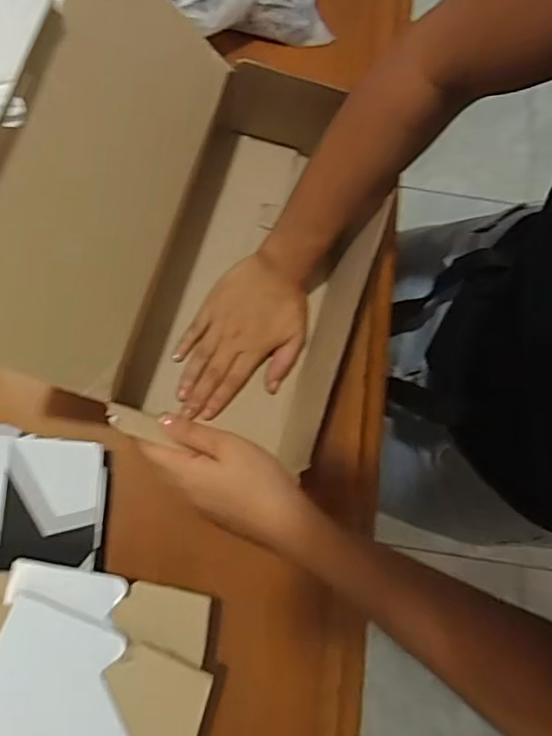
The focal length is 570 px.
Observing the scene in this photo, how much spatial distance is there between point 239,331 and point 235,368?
1.26 inches

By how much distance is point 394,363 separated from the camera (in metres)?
0.65

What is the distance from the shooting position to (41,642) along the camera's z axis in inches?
14.90

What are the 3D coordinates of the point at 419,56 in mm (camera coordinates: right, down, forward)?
(79, -182, 325)

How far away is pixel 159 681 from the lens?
39.7 centimetres

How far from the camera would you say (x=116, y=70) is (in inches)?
12.80

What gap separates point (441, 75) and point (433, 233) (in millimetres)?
313

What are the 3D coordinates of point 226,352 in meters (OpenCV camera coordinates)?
(-0.048, -0.018, 0.490)

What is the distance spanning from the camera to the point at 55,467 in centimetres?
44.4

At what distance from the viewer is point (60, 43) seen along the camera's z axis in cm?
29.8

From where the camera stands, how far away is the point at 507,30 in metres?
0.29

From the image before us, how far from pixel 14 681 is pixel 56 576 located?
0.06m

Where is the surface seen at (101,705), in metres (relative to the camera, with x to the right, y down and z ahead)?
(-0.116, 0.209, 0.379)

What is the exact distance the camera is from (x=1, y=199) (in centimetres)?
29.1

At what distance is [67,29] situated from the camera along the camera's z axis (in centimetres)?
30.0
